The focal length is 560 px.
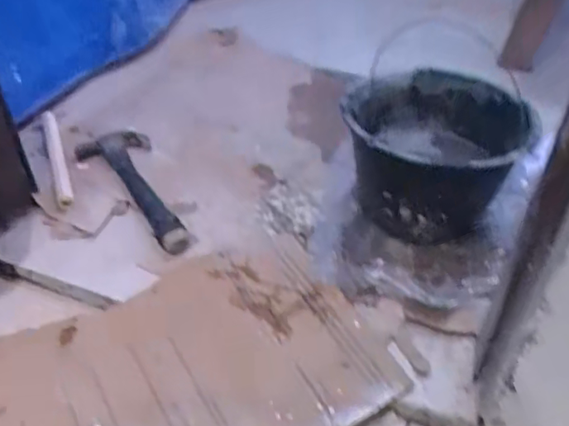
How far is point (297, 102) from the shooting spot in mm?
1122

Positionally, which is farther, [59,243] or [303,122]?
[303,122]

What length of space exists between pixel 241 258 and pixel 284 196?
170 millimetres

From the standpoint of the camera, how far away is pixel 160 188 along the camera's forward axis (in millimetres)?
980

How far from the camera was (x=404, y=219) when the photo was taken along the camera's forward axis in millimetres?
772

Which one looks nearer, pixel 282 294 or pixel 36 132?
pixel 282 294

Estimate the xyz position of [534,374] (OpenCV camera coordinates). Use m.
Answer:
(0.254, 0.164, 0.566)

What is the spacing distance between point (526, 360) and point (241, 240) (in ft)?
1.344

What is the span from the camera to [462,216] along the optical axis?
766 millimetres

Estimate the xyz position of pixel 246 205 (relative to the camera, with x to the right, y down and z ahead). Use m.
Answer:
(-0.061, -0.011, 0.881)

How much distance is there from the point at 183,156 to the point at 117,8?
0.369 m

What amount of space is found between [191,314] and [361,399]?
22.9cm

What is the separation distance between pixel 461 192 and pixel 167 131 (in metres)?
0.831

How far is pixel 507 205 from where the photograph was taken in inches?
32.62

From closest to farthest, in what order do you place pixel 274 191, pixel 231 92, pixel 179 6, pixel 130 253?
1. pixel 130 253
2. pixel 274 191
3. pixel 231 92
4. pixel 179 6

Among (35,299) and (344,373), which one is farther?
(35,299)

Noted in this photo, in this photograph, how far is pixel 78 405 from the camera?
62.9cm

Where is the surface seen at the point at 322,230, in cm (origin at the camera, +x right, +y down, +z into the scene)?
(5.4, 2.6, 80.5)

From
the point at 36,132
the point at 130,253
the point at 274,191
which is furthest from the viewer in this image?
the point at 36,132

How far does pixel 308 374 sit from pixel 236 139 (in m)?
0.491

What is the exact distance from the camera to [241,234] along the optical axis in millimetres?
825

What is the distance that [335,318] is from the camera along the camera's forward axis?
0.687 metres

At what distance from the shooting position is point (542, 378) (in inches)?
22.26
